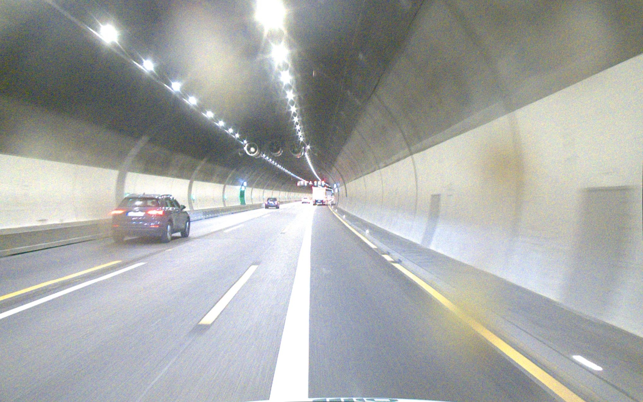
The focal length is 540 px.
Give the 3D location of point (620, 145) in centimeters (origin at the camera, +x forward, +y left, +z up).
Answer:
(682, -370, 63)

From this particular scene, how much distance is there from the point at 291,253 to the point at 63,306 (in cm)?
836

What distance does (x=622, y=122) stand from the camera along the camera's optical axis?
6710mm

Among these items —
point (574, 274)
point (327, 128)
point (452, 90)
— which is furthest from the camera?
point (327, 128)

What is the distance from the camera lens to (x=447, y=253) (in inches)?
561

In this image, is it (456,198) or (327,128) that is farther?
(327,128)

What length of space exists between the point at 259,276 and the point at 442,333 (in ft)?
17.4

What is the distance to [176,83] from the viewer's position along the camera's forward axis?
30386mm

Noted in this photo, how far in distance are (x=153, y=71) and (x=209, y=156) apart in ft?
99.9

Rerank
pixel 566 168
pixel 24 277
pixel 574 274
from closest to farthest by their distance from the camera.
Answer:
pixel 574 274 → pixel 566 168 → pixel 24 277

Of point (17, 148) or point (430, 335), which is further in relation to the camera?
point (17, 148)

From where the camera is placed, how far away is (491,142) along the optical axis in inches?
453

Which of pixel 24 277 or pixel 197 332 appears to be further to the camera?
pixel 24 277

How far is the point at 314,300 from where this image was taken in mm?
8200

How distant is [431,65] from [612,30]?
263 inches

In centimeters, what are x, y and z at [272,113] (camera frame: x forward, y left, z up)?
(4428, 447, 658)

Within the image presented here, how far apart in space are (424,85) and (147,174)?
103 ft

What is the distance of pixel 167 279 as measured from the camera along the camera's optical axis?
1030 centimetres

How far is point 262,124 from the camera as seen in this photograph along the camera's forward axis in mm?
51605

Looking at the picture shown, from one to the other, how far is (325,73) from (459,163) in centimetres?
1099

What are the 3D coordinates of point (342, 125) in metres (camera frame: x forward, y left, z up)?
(33.06, -0.97, 4.20)

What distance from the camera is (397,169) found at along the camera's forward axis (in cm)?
2392

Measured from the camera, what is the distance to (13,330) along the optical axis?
6.22 m
